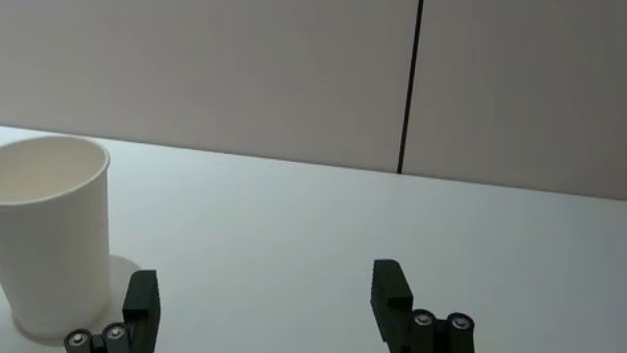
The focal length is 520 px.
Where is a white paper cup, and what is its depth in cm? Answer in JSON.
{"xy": [39, 236], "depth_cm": 28.8}
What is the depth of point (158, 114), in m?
0.58
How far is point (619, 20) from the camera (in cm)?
42.0
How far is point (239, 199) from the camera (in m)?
0.49
